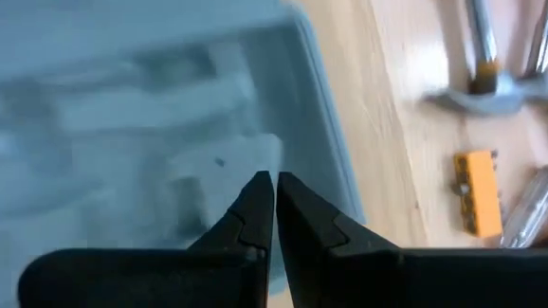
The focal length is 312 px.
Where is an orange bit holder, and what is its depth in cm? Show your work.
Position in the image: (477, 192)
Edge pixels: (472, 150), (480, 237)
Size in pixels = √((480 − 472)² + (237 − 150)²) = 87 px
Real size ≈ 5.0 cm
Depth = focal length × real size / size in pixels = 312 × 5.0 / 87 = 17.9 cm
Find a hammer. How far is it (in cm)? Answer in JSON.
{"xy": [481, 71], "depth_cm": 18.1}
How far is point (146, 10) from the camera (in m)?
0.134
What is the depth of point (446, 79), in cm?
18.7
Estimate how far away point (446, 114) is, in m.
0.186
